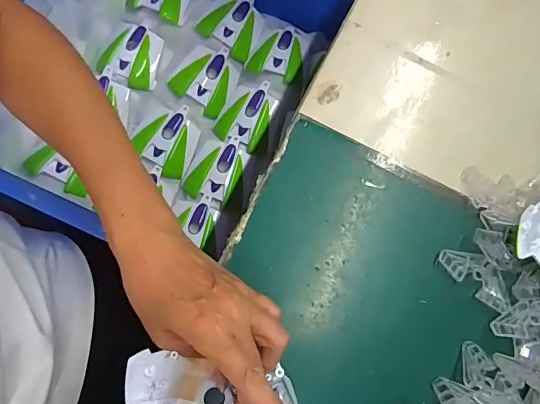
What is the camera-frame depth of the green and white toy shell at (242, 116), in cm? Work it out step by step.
Edge pixels: (266, 80), (232, 137)
Actual size parallel to the image plane ≈ 10.2 cm
Size in pixels = sqrt((266 - 232)^2 + (137 - 80)^2) = 66 px
Focal length ≈ 420 px
Depth = focal length * actual size / size in pixels = 420 * 10.2 / 66 = 64.9 cm
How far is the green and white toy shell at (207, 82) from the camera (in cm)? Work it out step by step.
Edge pixels: (227, 51), (191, 100)
Actual size parallel to the image plane ≈ 9.3 cm
Size in pixels = sqrt((227 - 191)^2 + (100 - 51)^2) = 61 px
Depth = focal length * actual size / size in pixels = 420 * 9.3 / 61 = 64.0 cm
